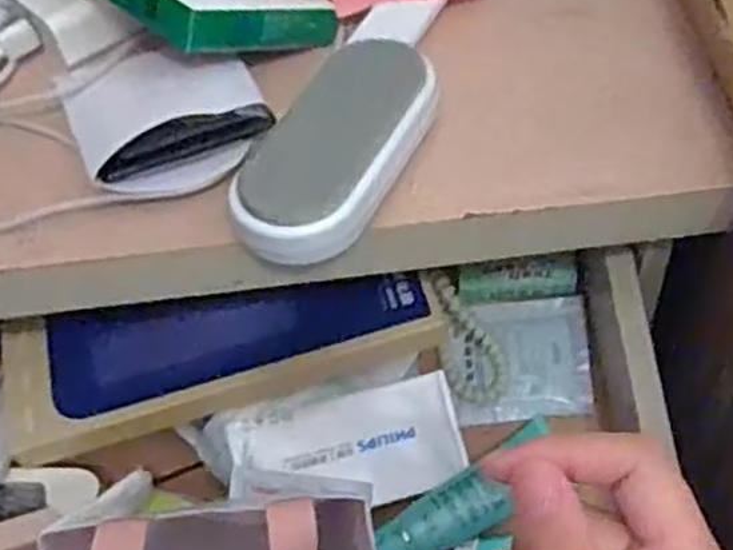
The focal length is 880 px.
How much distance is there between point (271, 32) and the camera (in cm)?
42.2

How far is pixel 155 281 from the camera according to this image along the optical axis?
0.395 metres

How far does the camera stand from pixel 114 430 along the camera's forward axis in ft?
1.548

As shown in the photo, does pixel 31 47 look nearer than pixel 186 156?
No

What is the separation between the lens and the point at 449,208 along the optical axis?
0.380 metres

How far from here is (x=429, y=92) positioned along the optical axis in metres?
0.394

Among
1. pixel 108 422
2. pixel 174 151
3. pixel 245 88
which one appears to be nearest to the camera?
pixel 174 151

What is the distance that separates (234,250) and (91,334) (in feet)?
0.493

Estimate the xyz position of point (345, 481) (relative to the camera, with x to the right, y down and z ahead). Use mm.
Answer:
(-11, 115, 487)

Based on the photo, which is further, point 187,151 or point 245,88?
point 245,88

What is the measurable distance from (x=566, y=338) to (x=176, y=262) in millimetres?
238

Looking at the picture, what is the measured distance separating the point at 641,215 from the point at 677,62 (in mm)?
96

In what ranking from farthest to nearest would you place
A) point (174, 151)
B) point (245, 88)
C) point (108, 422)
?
point (108, 422) → point (245, 88) → point (174, 151)

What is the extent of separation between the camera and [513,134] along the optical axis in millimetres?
408

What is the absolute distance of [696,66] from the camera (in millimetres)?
421

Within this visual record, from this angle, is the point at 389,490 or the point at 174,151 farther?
the point at 389,490

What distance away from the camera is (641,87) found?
42.0 cm

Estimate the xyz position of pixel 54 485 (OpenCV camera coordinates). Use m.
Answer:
(-0.159, 0.111, 0.483)

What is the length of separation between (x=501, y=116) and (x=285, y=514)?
0.210 m

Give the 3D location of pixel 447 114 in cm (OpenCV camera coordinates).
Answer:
(4.0, -7.4, 41.8)

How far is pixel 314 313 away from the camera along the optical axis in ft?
1.637

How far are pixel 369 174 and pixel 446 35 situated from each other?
0.417 ft

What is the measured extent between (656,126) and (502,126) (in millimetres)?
72
